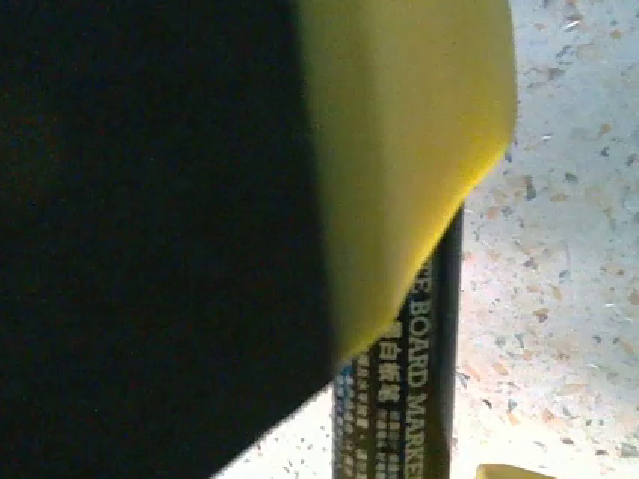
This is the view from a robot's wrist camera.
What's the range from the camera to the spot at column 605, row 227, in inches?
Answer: 4.1 inches
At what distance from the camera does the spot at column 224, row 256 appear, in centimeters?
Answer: 3.4 centimeters
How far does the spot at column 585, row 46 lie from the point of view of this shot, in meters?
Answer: 0.105 meters
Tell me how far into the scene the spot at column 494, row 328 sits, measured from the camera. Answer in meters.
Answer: 0.122 meters
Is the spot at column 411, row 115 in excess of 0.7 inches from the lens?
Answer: Yep
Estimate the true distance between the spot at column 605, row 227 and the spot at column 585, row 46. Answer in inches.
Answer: 1.3 inches
